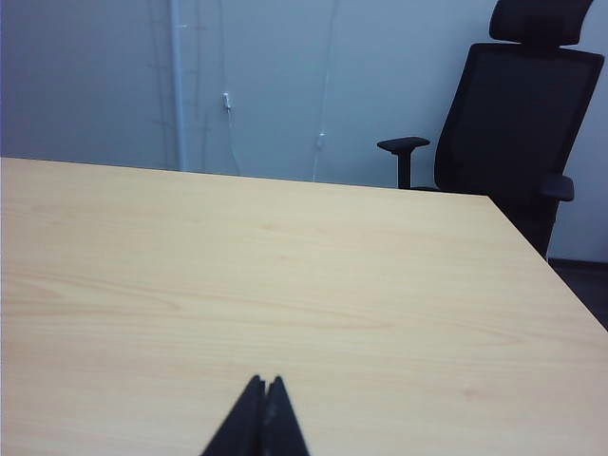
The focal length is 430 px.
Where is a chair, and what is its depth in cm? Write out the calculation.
Location: (518, 124)
Edge pixels: (453, 102), (577, 130)
Size in pixels = sqrt((577 - 453)^2 + (130 - 102)^2) = 127 px
Physical size: about 43.8 cm
Distance from the camera = focal length * physical size / size in pixels = 430 * 43.8 / 127 = 148.3 cm
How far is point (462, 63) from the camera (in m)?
1.67
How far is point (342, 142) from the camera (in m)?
1.82
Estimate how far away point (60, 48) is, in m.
1.74
